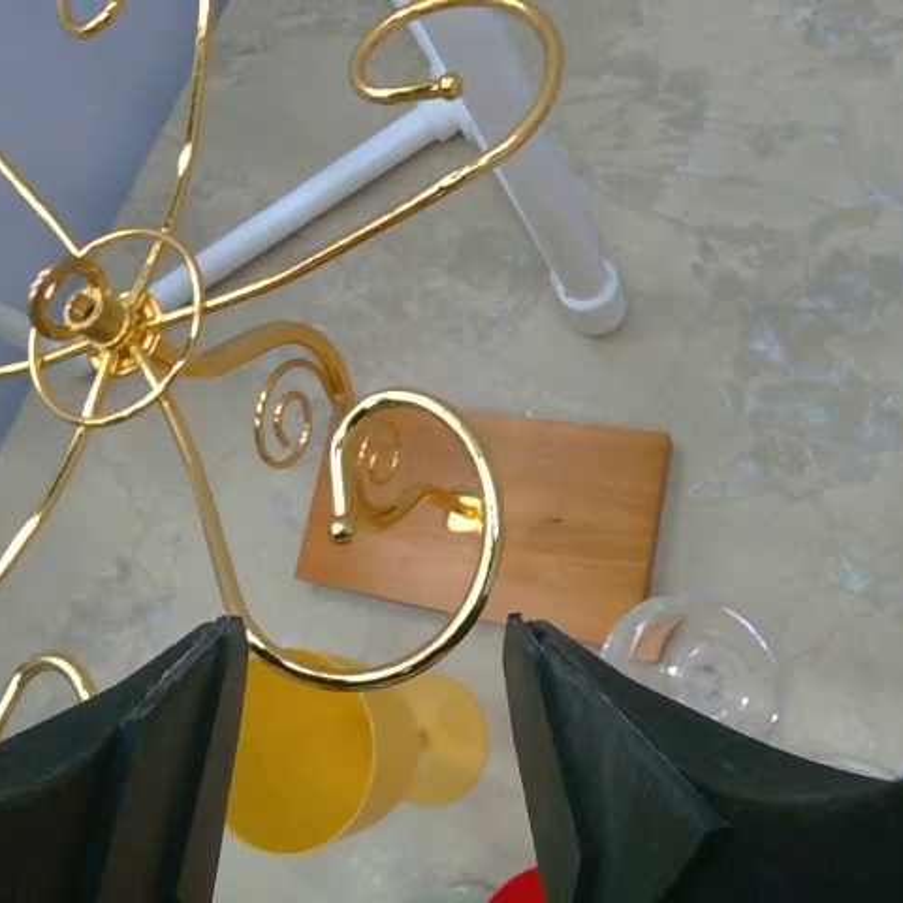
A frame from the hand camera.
- Please say distance from gripper finger tip until the gold rack at 115,328. I need it in inches. Digits only.
= 4.4
